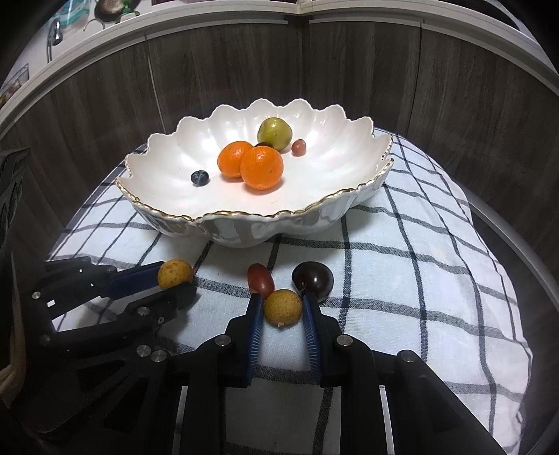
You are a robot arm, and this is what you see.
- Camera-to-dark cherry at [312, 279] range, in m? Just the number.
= 0.132
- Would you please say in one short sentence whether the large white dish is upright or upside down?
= The large white dish is upright.
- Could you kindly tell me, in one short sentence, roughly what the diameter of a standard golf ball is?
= A standard golf ball is about 43 millimetres in diameter.
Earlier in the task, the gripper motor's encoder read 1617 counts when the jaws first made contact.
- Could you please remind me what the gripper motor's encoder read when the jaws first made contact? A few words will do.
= 1617 counts
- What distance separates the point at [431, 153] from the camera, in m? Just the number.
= 0.360
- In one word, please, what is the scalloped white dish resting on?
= Cloth
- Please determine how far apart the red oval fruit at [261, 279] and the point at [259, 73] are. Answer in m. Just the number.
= 0.606
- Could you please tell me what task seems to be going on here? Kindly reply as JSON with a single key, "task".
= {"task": "picking up small fruit-like items and gathering them together"}
